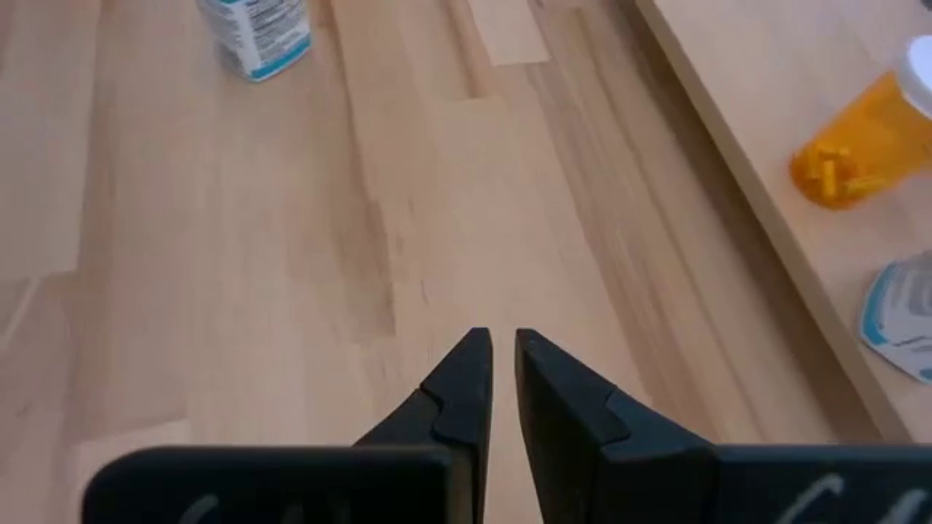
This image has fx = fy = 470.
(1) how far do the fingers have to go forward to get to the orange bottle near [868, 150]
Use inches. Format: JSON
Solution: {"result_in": 4.6}
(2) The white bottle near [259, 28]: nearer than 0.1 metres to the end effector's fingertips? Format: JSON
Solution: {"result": false}
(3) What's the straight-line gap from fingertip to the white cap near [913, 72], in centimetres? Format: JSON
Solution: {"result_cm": 19.7}
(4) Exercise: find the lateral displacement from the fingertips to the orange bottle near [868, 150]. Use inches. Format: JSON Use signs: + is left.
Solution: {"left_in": -6.7}
